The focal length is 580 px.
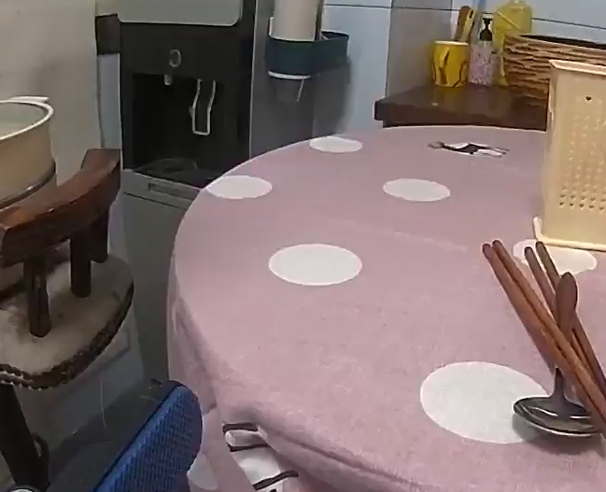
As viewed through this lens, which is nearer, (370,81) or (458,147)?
(458,147)

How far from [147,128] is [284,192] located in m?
0.655

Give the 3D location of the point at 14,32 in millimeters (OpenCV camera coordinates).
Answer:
(-536, -360, 882)

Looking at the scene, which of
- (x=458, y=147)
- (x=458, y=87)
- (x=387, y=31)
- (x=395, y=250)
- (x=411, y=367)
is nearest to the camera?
(x=411, y=367)

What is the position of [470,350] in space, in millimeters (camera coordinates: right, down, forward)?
(97, 63, 325)

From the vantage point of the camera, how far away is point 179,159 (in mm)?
1171

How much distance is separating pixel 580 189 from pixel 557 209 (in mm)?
26

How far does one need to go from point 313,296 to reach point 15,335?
0.343 metres

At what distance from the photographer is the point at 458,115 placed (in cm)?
99.9

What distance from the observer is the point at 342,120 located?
1.201 metres

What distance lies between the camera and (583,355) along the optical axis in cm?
30.4

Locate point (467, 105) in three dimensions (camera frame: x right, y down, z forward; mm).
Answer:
(313, -274, 1054)

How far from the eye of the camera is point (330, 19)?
1132mm

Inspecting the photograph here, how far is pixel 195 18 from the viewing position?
0.951 metres

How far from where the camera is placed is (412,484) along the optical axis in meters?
0.233

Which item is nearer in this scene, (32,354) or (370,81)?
(32,354)

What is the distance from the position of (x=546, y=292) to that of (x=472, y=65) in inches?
39.85

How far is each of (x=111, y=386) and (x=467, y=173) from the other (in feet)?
3.184

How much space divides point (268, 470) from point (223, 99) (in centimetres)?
80.6

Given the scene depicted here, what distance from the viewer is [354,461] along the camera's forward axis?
0.819 ft

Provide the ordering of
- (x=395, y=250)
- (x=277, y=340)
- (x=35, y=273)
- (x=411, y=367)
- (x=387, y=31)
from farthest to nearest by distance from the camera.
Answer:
1. (x=387, y=31)
2. (x=35, y=273)
3. (x=395, y=250)
4. (x=277, y=340)
5. (x=411, y=367)

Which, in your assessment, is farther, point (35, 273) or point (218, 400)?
point (35, 273)

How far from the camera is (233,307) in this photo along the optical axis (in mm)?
375
